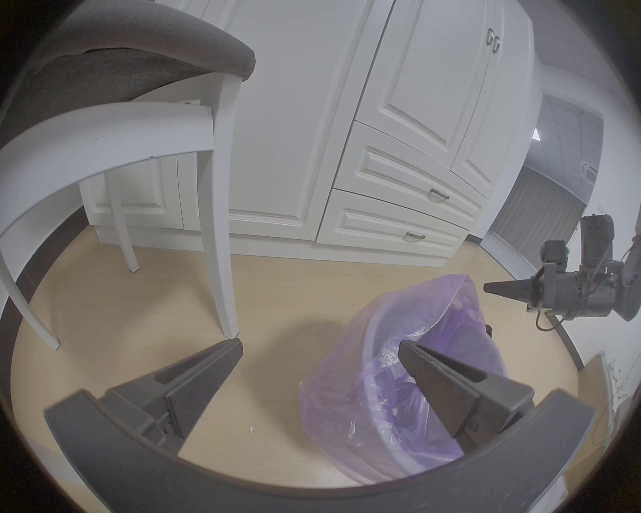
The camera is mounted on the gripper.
How much distance separates the camera from the spot at pixel 360,186?
1. 12.6 in
2. 26.5 in
3. 18.3 in
4. 38.4 in
3. 18.3 in
Is the spot at pixel 391,311 more distant from the camera than 5 in?
1. No
2. Yes
2. Yes
The spot at pixel 276,362 or the spot at pixel 294,311: which one is nearer the camera?
1. the spot at pixel 294,311
2. the spot at pixel 276,362
2. the spot at pixel 276,362
Which has the lower depth value, the spot at pixel 459,343 or the spot at pixel 311,201?
1. the spot at pixel 311,201
2. the spot at pixel 459,343
2. the spot at pixel 459,343
I'm checking: the spot at pixel 273,325 further than 20 in from the camera?
1. Yes
2. No
2. No
